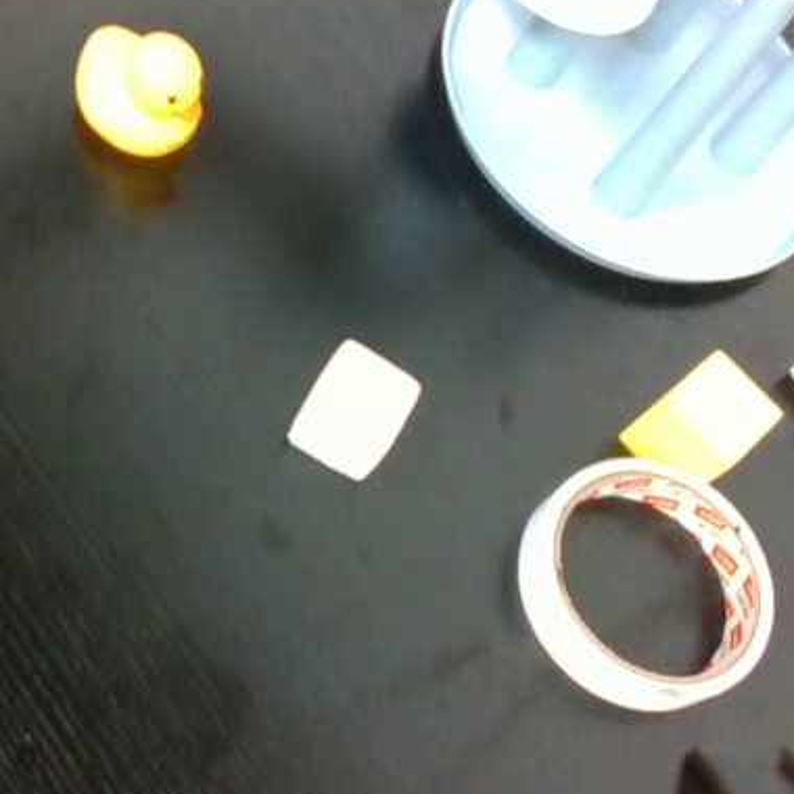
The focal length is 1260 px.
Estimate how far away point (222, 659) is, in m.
0.43
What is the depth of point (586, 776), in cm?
44.9
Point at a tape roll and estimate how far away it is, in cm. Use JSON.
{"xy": [646, 483], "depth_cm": 48.8}
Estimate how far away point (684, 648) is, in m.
0.48
